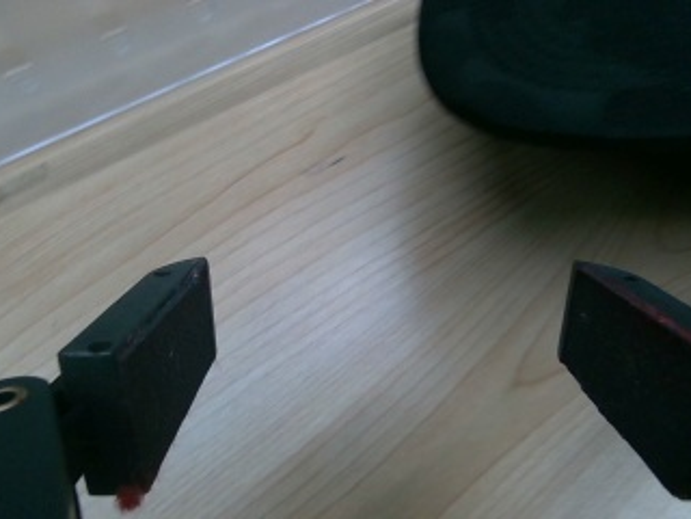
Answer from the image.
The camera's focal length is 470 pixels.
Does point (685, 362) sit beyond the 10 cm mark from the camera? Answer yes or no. no
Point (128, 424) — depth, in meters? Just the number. 0.067
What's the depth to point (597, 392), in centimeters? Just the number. 8.8
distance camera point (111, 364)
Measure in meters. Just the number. 0.064
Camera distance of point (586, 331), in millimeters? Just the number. 91
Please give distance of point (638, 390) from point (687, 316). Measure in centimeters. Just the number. 1.4
